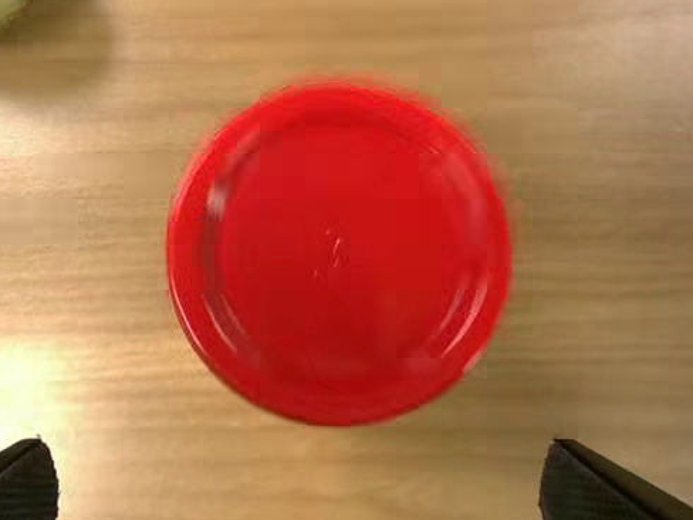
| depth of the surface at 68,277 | 20.1 centimeters |
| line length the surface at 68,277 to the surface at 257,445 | 9.6 centimeters |
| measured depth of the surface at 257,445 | 20.3 centimeters |
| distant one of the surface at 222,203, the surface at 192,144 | the surface at 192,144 |
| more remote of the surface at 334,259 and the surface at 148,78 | the surface at 148,78 |
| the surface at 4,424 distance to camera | 19.4 centimeters |
